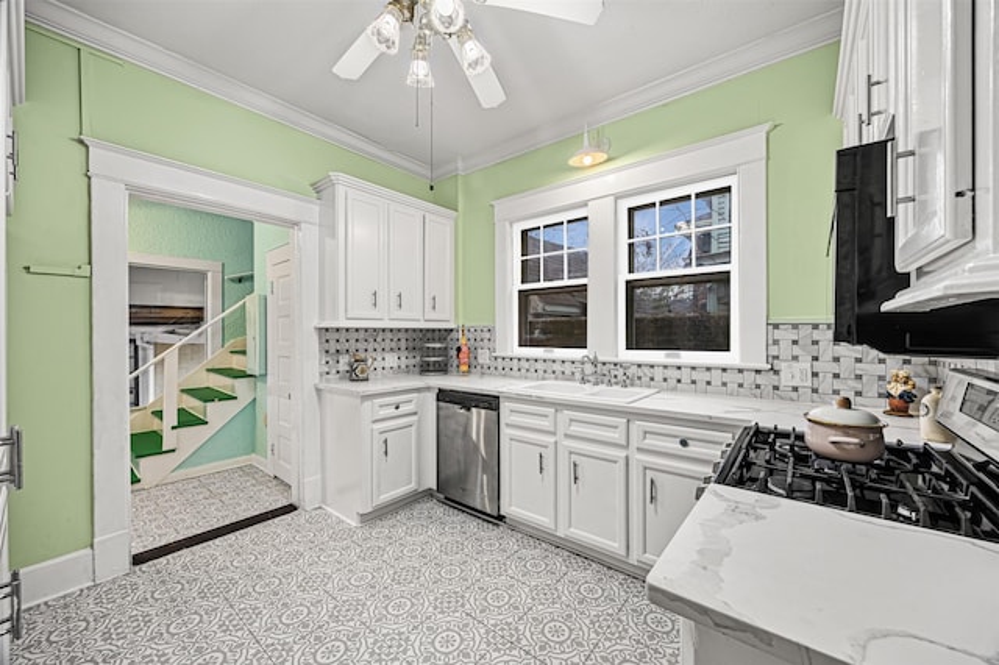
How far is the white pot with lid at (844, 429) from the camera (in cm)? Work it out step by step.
Endpoints: (805, 428), (884, 428)
Actual size ≈ 21.9 cm
Apparent size = 884 - 805 = 79 px
Focal length ≈ 420 px
Depth = focal length × actual size / apparent size = 420 × 21.9 / 79 = 116.4 cm
